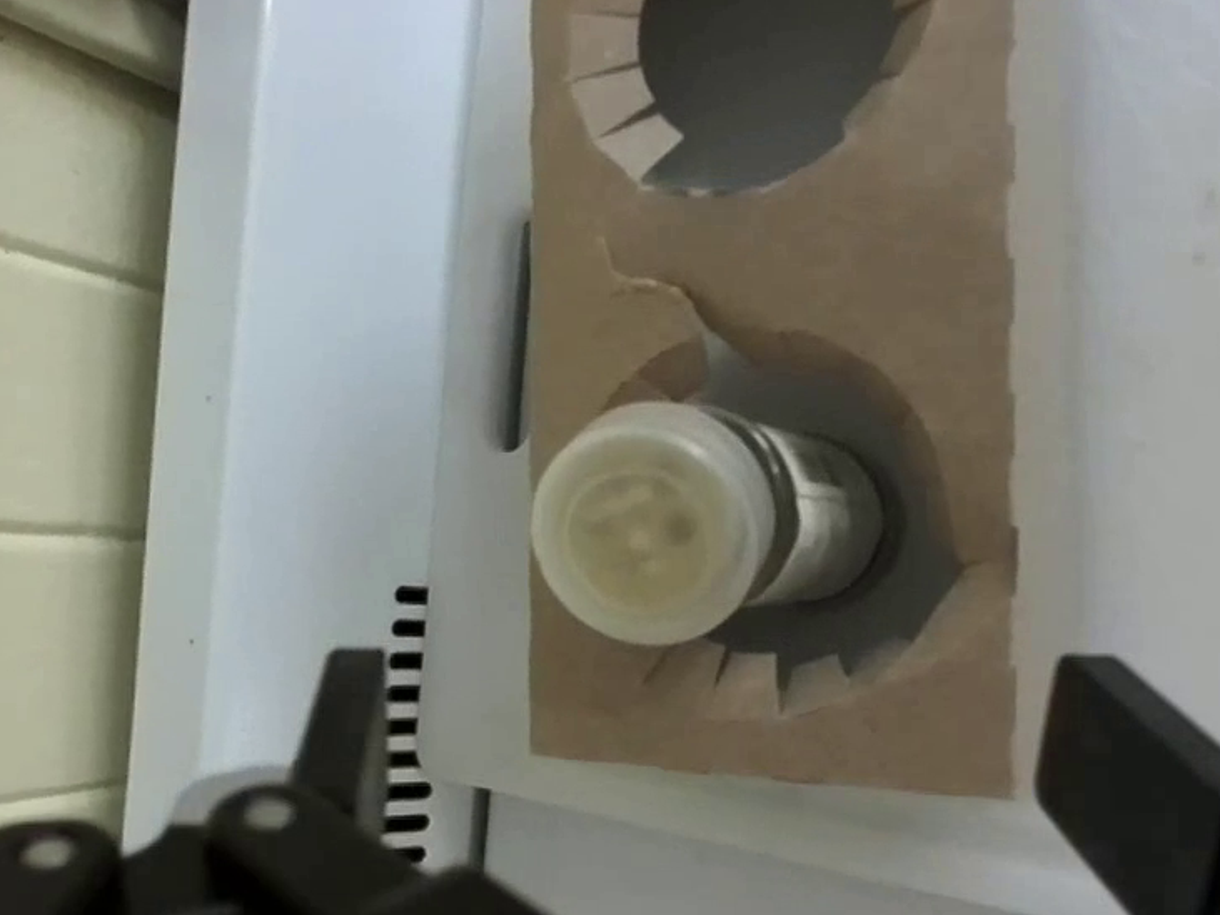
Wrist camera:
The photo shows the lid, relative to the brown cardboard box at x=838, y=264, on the left.
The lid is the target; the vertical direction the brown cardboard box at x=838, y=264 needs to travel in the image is down.
